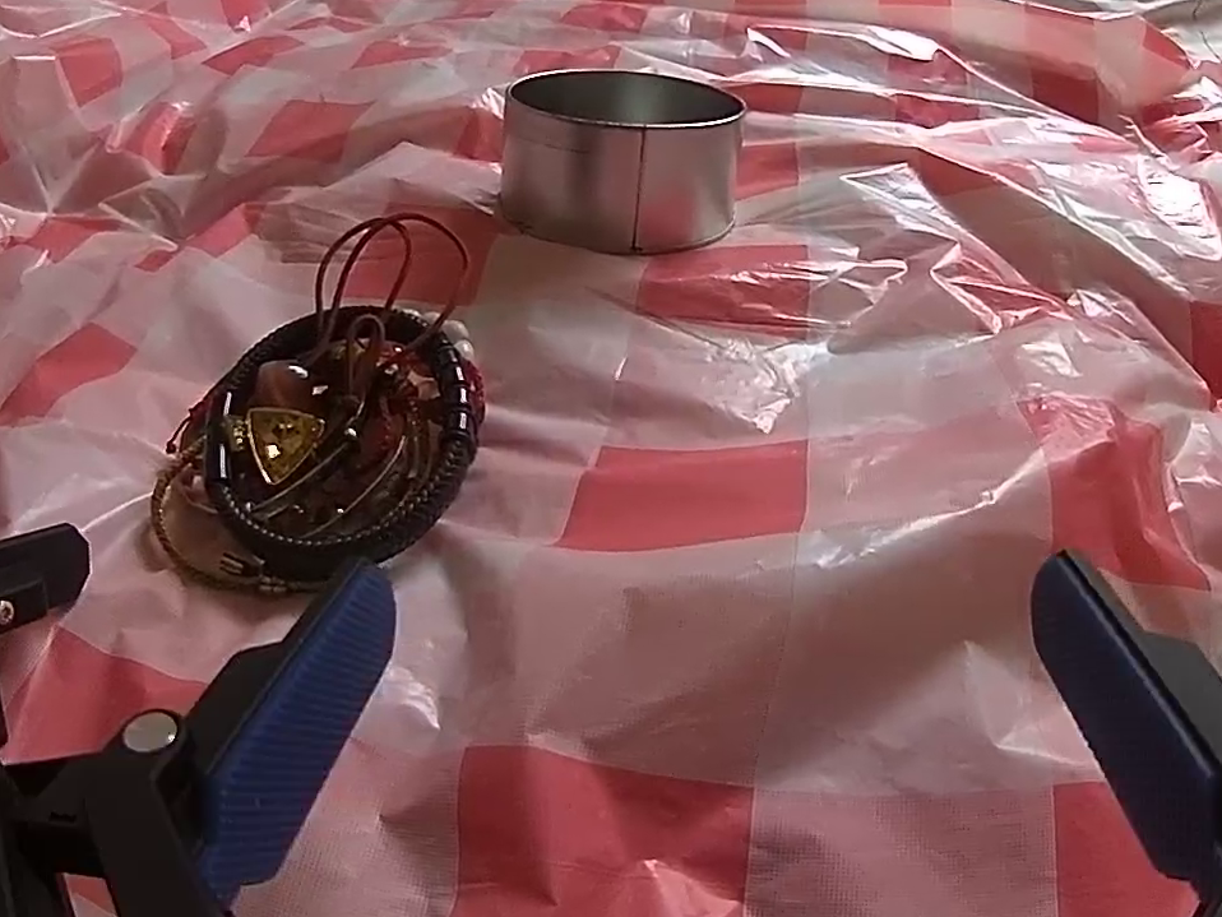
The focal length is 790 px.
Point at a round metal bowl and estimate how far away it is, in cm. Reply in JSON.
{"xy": [614, 162], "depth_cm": 27.1}
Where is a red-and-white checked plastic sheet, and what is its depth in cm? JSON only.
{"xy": [720, 819], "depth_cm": 12.1}
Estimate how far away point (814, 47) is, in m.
0.501
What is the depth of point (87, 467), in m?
0.163
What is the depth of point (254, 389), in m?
0.184
